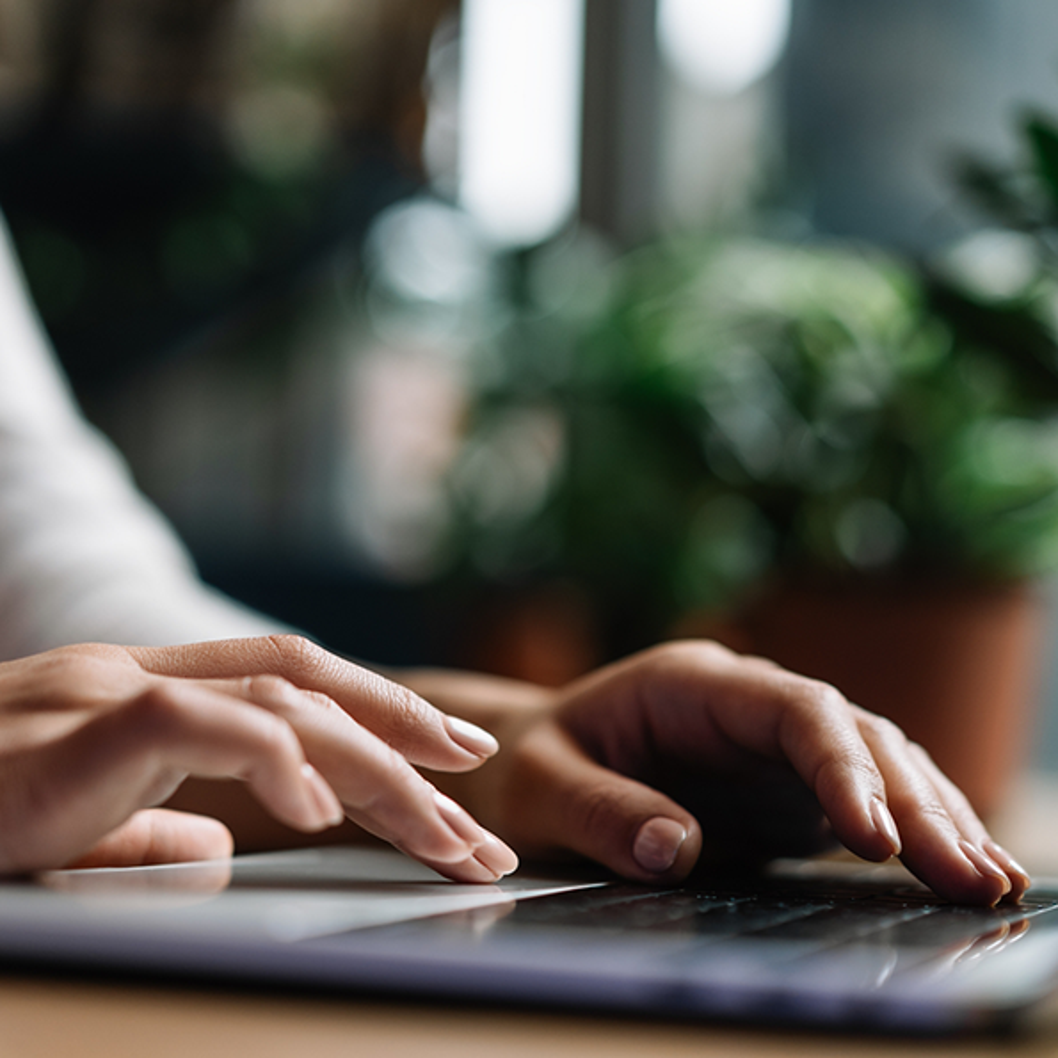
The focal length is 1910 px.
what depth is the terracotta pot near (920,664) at 0.843 m
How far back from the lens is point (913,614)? 0.846 m
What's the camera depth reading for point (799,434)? 0.941 m
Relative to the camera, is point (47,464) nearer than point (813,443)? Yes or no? Yes
